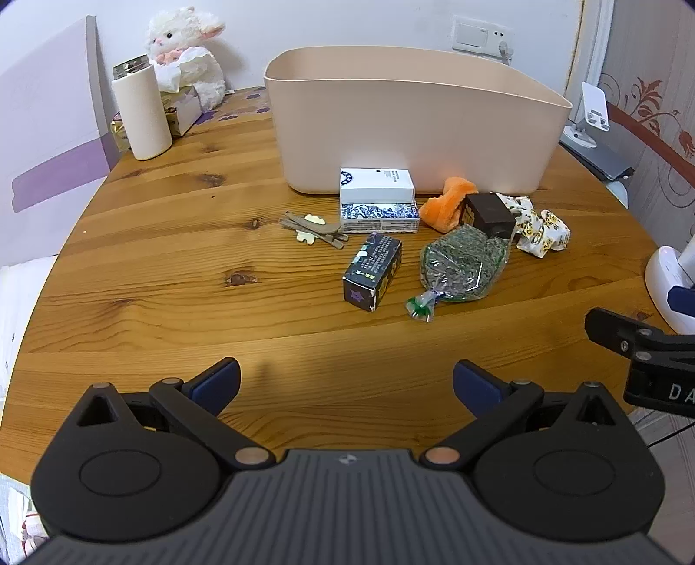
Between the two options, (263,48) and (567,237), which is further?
(263,48)

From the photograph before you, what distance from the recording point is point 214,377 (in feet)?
0.382

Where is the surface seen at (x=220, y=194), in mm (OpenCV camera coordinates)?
(-137, -95, 317)

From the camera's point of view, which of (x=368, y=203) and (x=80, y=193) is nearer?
(x=368, y=203)

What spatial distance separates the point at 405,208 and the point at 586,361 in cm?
19.1

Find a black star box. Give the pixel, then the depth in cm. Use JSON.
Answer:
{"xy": [372, 272], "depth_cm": 21.3}

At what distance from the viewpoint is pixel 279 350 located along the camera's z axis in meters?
0.203

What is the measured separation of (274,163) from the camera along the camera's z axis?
35.6cm

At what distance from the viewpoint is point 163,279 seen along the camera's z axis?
0.790 feet

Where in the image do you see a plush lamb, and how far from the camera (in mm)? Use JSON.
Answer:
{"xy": [185, 57], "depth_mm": 408}

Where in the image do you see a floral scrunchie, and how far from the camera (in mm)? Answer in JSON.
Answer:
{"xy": [541, 228], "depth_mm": 253}

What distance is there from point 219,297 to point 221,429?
0.575 feet

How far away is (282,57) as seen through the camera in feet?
1.007

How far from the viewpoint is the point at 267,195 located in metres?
0.313

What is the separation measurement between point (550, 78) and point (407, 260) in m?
0.863

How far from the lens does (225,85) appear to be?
20.95 inches

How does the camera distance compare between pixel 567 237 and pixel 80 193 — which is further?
pixel 80 193

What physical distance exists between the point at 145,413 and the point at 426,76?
466 millimetres

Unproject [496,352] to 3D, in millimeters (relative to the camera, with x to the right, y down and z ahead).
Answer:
(99, 46, 200)

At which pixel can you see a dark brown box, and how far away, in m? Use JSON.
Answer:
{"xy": [489, 215], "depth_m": 0.244}

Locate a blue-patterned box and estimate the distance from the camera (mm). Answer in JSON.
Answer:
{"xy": [379, 217], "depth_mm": 257}

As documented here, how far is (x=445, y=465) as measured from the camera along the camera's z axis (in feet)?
0.187

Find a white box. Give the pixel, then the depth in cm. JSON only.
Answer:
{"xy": [376, 185], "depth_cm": 25.4}
